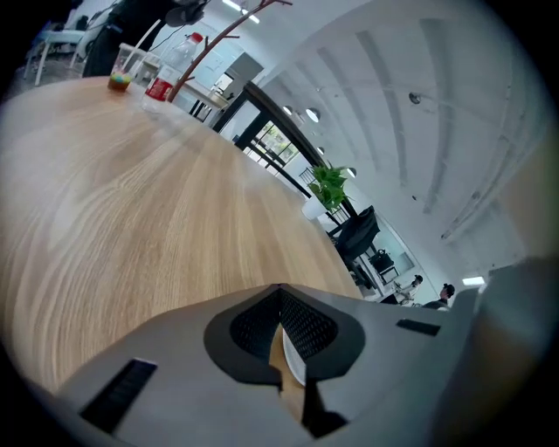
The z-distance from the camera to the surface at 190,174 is 20.4 cm.
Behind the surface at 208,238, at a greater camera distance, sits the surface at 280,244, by 13.0 cm.
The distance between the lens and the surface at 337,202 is 54.5 cm.
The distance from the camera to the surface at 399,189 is 396.9 cm.
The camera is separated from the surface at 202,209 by 18.2 cm.
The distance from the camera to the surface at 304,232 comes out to 45.5 cm.
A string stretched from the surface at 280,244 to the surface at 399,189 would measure 610.2 cm.
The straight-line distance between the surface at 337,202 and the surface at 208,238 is 53.2 cm.
